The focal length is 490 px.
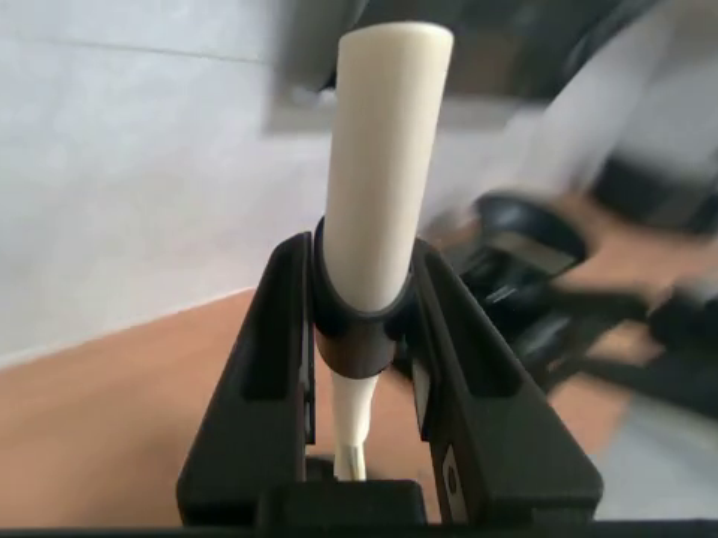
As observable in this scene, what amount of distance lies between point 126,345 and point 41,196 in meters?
0.243

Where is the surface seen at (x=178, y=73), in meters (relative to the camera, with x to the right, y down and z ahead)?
(-0.230, -0.249, 0.604)

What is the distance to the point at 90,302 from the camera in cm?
65.9

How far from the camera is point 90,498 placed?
1.559 ft

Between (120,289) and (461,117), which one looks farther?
(461,117)

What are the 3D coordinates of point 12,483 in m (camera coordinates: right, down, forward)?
(-0.357, 0.222, 0.466)

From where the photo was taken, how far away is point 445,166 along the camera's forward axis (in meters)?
1.207

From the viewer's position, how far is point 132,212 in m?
0.645

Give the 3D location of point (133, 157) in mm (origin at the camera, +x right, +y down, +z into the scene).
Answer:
(-292, -145, 609)

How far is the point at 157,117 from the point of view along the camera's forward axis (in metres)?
0.609

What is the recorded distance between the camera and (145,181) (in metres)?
0.637

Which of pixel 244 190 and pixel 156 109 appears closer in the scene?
pixel 156 109

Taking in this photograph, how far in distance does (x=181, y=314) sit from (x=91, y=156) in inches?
11.71

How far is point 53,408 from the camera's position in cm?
55.7

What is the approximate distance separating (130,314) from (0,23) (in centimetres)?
41.9

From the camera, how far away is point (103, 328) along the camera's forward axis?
0.689m

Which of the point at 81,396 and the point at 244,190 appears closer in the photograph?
the point at 81,396

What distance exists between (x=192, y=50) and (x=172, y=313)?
0.400 metres

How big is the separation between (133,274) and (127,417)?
21.8 cm

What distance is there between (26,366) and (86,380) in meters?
0.083

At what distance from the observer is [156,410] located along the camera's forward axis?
1.942 feet

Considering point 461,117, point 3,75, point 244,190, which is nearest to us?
point 3,75

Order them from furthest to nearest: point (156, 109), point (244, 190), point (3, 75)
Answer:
1. point (244, 190)
2. point (156, 109)
3. point (3, 75)
